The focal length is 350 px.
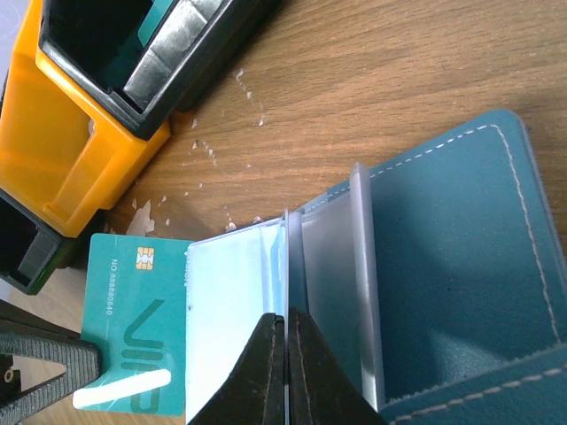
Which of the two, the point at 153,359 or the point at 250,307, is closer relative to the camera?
the point at 250,307

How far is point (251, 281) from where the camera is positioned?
0.422 feet

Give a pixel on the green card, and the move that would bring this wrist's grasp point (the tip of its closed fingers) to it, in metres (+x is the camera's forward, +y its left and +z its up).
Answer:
[133, 301], offset (0.071, 0.074, -0.009)

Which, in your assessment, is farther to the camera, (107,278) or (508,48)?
(107,278)

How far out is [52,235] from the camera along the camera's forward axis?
258 millimetres

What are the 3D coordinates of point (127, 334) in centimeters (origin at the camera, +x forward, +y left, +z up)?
(16.6, 7.6, -5.8)

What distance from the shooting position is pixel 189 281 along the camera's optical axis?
15.9 cm

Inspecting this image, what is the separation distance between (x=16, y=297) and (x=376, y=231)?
61.6cm

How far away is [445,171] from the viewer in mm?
85

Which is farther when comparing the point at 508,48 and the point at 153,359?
the point at 153,359

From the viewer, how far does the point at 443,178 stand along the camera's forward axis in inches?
3.35

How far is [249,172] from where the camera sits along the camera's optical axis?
166 millimetres

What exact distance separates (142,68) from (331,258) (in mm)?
138

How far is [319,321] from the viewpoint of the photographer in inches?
4.04

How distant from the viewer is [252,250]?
132 millimetres

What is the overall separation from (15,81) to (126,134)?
17.4cm

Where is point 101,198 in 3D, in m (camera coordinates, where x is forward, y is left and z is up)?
(0.231, 0.123, 0.010)
